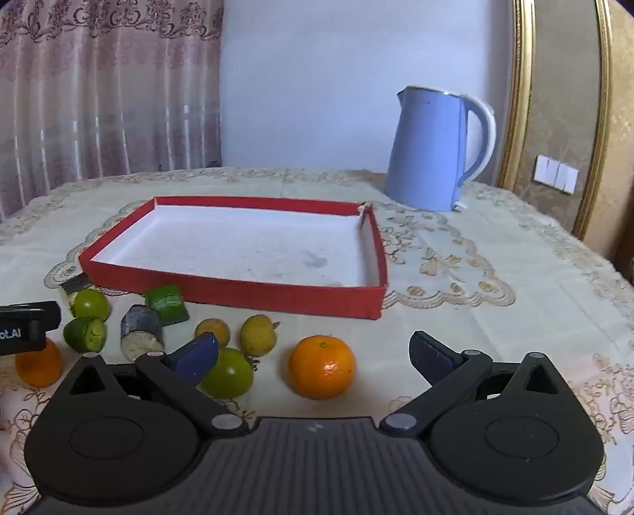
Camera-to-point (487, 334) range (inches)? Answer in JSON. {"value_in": 9}
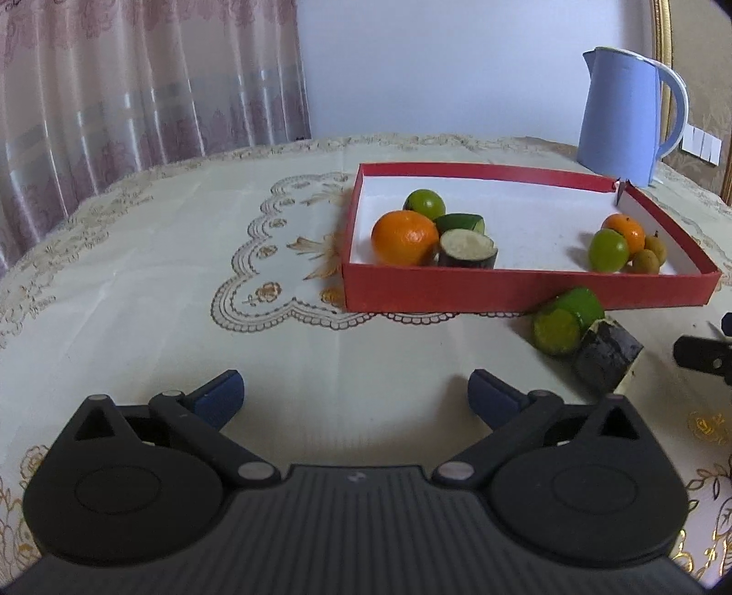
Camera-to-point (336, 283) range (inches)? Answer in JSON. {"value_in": 9}
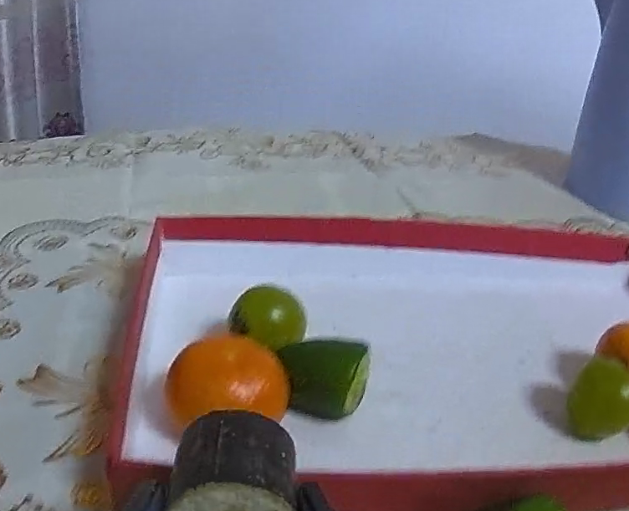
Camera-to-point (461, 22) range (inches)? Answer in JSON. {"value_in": 41}
